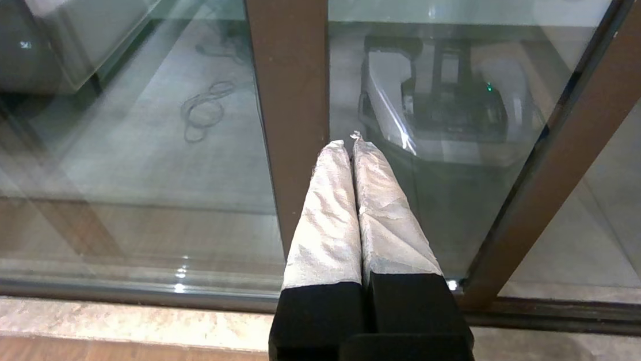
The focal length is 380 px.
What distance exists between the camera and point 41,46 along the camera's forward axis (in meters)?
0.48

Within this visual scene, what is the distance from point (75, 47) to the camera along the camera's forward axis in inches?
18.83

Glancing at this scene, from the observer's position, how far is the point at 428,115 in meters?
0.58

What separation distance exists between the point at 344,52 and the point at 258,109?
142 millimetres

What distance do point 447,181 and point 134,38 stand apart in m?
0.55

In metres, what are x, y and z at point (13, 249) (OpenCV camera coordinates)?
(-0.762, 0.170, 0.909)

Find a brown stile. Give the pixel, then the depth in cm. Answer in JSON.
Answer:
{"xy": [289, 106], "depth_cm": 47.1}

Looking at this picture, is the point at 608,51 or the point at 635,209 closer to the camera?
the point at 608,51

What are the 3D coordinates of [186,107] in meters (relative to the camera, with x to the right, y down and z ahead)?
(-0.198, -0.107, 0.545)

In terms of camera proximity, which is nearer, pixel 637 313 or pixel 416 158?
pixel 416 158

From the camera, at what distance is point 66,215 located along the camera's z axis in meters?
0.78

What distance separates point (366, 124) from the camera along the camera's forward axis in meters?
0.59

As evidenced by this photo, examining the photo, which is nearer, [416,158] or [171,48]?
[171,48]

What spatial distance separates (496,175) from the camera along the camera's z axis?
0.67 metres

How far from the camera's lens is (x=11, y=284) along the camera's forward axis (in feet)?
3.34

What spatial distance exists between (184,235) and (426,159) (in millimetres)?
531

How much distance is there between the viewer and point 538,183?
656mm

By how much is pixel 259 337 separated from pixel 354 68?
0.78 meters
